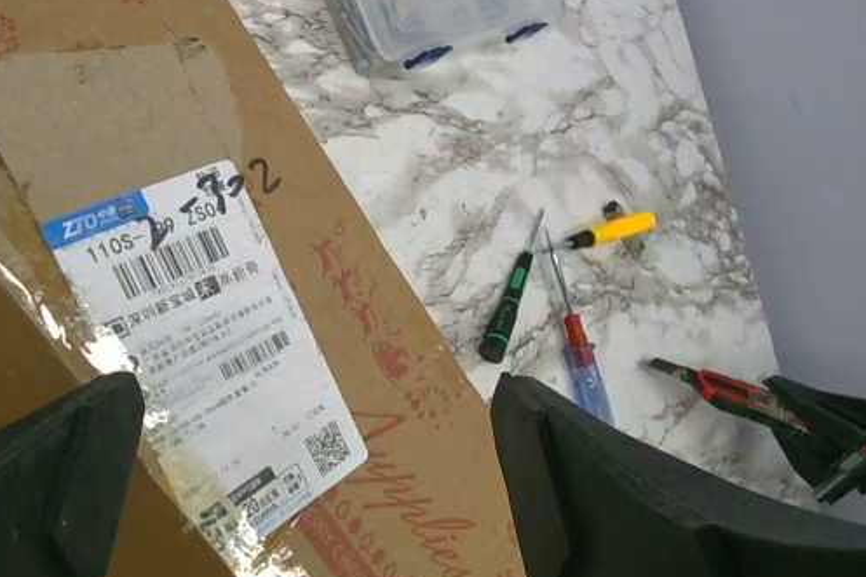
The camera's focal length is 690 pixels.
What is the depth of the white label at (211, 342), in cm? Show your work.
Actual span ≈ 12.8 cm
Edge pixels: (137, 193), (295, 511)
Span in the image = √((295 - 137)² + (511 - 193)²) = 355 px
Distance = focal length × actual span / span in the image = 690 × 12.8 / 355 = 24.9 cm
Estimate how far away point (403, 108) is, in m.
0.492
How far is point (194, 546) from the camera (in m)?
0.237
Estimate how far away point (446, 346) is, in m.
0.308
